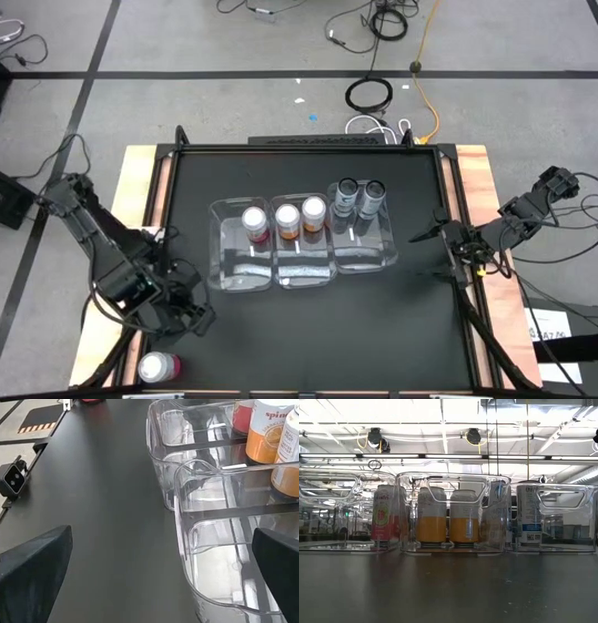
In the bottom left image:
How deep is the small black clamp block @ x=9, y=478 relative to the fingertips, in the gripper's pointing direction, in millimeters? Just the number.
330
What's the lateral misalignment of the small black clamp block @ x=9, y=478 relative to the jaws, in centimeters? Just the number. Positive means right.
-24.1
